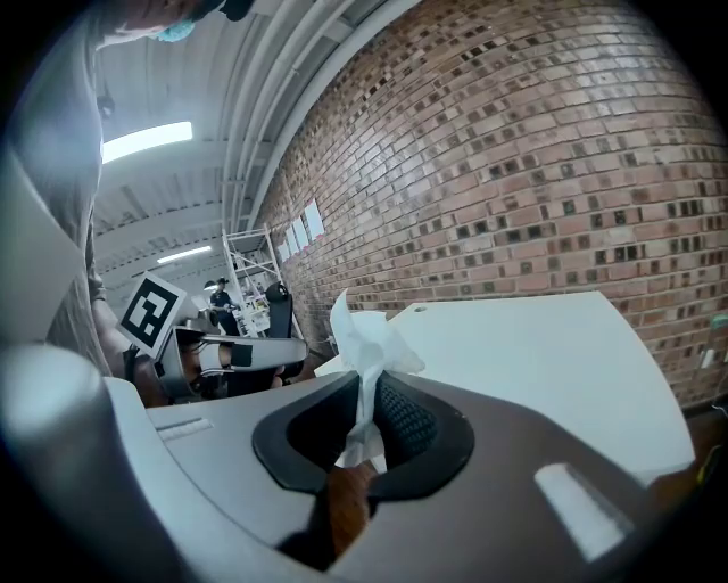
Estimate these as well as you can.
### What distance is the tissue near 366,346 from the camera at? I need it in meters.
0.107 m.

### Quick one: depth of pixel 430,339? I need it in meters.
0.490 m.

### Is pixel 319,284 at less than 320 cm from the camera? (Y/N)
Y.

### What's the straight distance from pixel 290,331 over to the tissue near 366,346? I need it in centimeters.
138.5 cm.

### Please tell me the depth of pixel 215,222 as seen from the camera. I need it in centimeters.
257.8 cm.

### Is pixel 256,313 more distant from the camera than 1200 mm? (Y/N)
Y.

